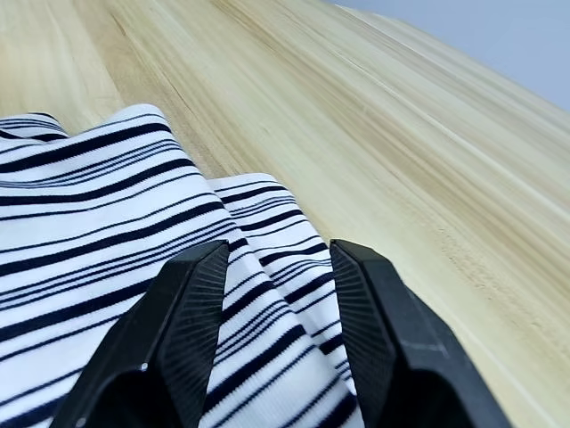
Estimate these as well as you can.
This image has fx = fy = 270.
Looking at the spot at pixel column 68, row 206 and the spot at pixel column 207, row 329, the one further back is the spot at pixel column 68, row 206.
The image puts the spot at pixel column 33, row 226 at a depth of 4.1 inches.
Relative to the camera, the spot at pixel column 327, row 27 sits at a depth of 18.6 inches.
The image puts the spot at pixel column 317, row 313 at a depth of 4.4 inches.
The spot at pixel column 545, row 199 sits 9.4 inches from the camera.
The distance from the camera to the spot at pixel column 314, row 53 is 13.8 inches.
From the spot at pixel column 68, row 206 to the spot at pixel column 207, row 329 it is 3.3 inches.
